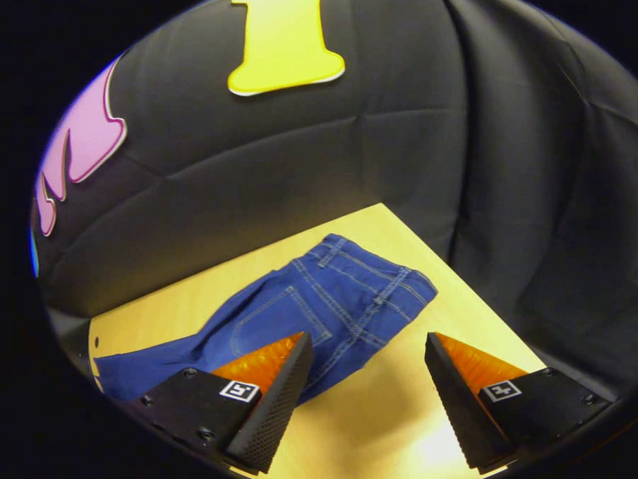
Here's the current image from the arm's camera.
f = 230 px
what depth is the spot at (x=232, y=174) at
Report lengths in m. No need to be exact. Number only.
0.32
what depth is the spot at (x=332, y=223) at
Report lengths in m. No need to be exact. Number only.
0.48
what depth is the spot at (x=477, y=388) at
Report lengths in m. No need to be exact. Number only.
0.06
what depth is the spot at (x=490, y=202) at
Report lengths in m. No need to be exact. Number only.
0.41
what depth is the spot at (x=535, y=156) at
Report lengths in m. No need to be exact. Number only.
0.27
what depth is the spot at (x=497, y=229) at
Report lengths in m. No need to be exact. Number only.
0.42
